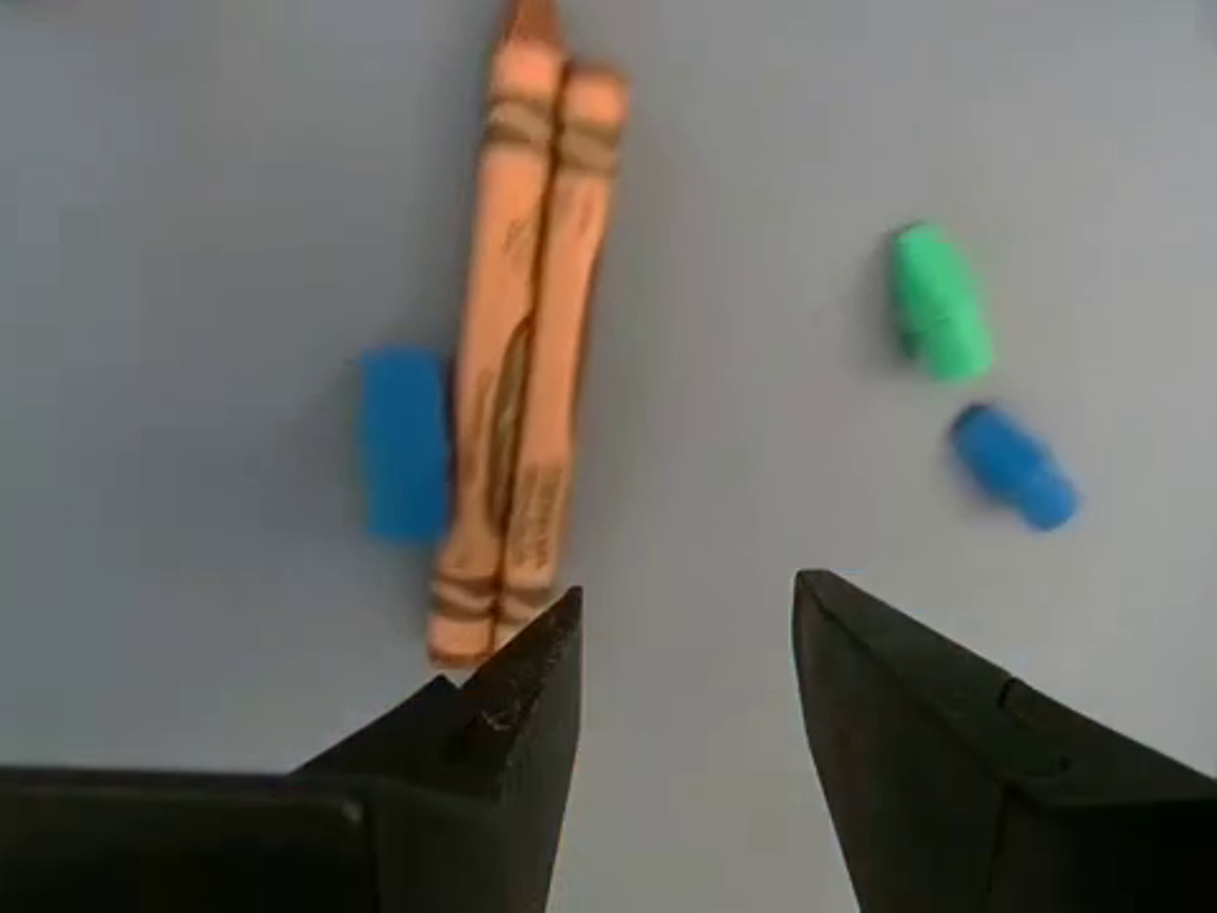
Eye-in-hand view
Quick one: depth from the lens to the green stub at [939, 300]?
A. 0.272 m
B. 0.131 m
B
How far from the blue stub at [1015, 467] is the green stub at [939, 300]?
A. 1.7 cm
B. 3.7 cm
B
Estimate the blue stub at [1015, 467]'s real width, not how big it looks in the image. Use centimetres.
1.4 cm
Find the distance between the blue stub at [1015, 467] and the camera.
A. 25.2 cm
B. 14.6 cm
B
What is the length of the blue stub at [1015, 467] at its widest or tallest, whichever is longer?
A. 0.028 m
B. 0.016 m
A
